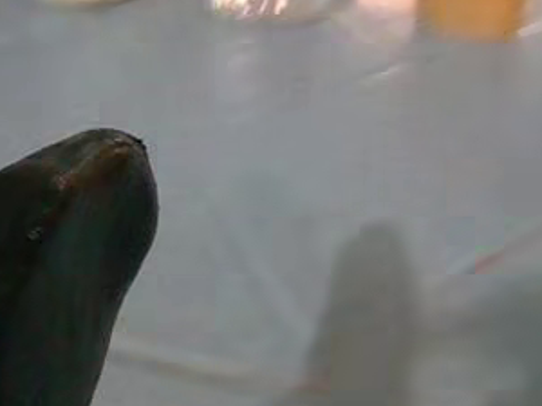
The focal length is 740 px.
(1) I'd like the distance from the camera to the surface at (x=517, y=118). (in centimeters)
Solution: 27.8cm
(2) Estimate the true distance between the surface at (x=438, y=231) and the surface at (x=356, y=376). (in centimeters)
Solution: 6.1cm
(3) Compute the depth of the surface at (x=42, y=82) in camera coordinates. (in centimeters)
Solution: 30.0cm
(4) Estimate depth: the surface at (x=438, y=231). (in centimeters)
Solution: 22.1cm
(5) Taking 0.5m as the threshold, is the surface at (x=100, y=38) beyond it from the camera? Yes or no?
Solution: no
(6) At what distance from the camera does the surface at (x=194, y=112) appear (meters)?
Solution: 0.281m
